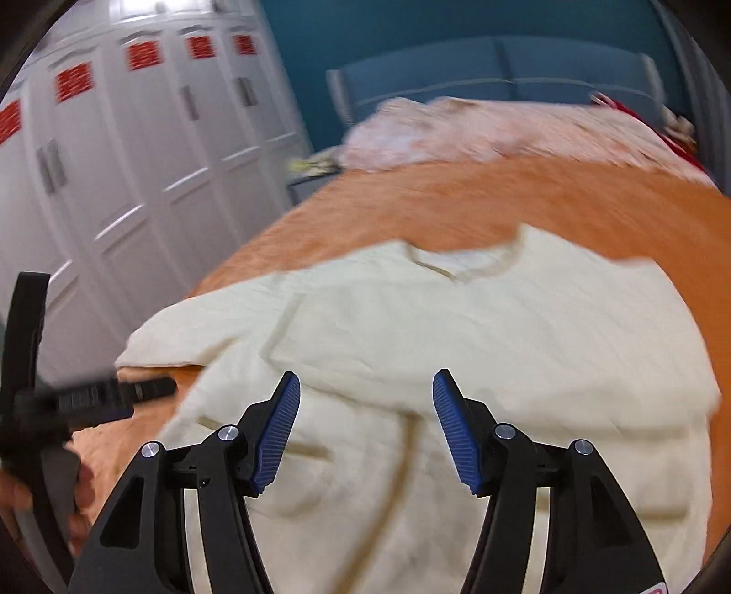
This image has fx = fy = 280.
What's the camera's distance to point (260, 228)? Answer: Roughly 150.1 centimetres.
Is point (309, 486) farther from the camera than point (442, 292)? Yes or no? Answer: No.
How far away does point (350, 173) sit from the point where this was shot? Answer: Roughly 115.2 centimetres.
Distance between point (144, 419) and point (350, 173) please Answer: Roughly 117.0 centimetres.
Looking at this photo, what's the depth of point (144, 419)? Answer: Roughly 28.4 centimetres.
point (226, 434) vs point (286, 175), which is further away Answer: Point (286, 175).
